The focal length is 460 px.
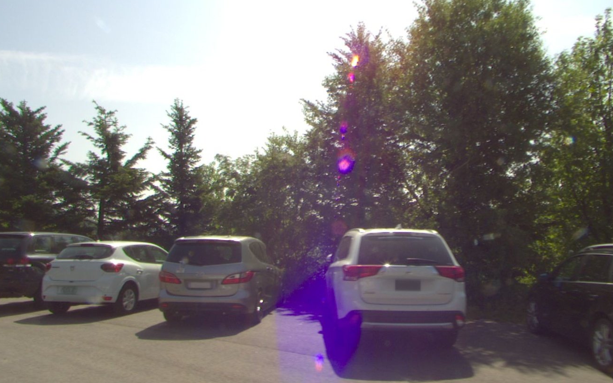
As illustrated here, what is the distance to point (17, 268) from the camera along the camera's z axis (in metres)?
9.96

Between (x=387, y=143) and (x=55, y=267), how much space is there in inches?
412

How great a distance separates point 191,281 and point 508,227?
7643mm

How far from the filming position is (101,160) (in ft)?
75.9

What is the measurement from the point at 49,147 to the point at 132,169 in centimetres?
388

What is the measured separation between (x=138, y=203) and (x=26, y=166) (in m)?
5.07

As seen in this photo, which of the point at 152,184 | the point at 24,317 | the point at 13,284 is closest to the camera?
the point at 24,317

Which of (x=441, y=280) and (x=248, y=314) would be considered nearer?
(x=441, y=280)

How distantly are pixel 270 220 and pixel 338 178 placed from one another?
10.9 feet

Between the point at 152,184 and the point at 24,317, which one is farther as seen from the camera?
the point at 152,184

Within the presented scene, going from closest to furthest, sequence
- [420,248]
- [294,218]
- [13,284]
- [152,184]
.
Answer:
[420,248]
[13,284]
[294,218]
[152,184]

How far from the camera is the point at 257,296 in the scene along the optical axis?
831 centimetres

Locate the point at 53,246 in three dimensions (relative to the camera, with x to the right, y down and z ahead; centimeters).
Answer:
(-594, 125, 1108)

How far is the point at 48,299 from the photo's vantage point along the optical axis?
9.39 metres

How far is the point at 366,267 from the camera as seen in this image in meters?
5.81

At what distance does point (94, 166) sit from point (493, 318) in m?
20.6

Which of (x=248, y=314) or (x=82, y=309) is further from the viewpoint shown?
(x=82, y=309)

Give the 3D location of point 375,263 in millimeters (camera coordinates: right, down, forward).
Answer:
(890, 889, 5825)

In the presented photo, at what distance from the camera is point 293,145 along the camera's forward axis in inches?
613

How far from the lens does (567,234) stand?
12.6 metres

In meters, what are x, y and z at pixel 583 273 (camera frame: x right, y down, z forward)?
(3.83, 1.08, 6.16)

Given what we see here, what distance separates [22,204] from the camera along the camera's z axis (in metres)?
20.4

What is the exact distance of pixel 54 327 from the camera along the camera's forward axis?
7.98 metres
